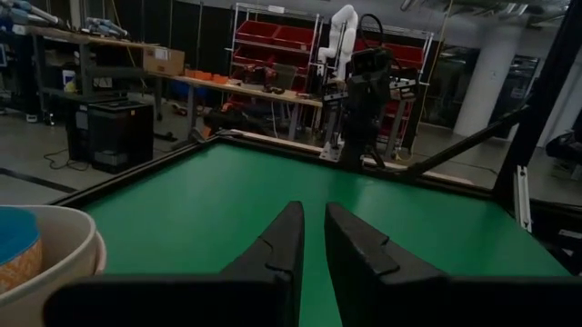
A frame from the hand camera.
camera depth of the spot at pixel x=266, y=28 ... 4173 mm.
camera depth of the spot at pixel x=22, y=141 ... 2819 mm.
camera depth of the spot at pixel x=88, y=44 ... 3128 mm.
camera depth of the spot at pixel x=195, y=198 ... 504 mm.
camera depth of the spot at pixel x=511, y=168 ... 710 mm.
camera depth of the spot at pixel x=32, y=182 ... 2152 mm.
